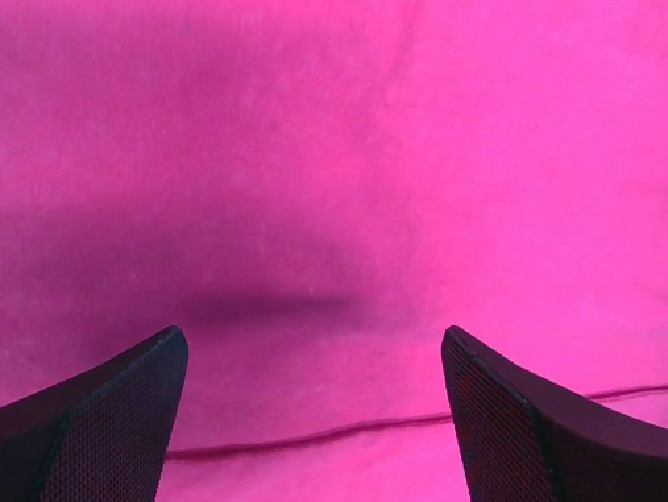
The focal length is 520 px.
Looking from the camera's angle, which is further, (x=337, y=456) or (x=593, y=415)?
(x=337, y=456)

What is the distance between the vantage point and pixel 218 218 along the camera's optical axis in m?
0.151

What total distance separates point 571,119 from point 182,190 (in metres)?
0.141

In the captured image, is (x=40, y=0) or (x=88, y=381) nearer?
(x=88, y=381)

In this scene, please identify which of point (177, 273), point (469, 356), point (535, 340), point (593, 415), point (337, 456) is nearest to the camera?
point (593, 415)

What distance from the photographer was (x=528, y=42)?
0.175 m

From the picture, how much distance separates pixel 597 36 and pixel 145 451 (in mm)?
196

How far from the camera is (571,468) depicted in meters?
0.069

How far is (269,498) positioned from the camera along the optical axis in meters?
0.186

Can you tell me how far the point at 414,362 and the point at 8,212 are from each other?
5.53 inches

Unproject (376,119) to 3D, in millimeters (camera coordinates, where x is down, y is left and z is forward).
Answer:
(-41, -13, 162)

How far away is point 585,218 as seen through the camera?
20.6 centimetres

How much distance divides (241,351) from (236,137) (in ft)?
0.218

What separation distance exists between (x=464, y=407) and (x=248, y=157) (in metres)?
0.090

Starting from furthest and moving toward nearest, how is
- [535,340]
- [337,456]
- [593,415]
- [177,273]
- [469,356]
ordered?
1. [535,340]
2. [337,456]
3. [177,273]
4. [469,356]
5. [593,415]

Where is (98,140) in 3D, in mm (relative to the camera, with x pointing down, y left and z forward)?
(-29, 61, 134)

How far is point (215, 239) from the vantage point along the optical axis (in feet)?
0.500

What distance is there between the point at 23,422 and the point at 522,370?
9.2 cm

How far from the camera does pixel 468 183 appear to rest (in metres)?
0.181

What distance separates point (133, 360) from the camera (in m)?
0.114

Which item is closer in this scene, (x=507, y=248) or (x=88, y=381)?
(x=88, y=381)

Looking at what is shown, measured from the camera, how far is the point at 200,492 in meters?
0.173

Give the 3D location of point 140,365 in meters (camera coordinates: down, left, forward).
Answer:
(0.026, 0.044, 0.115)
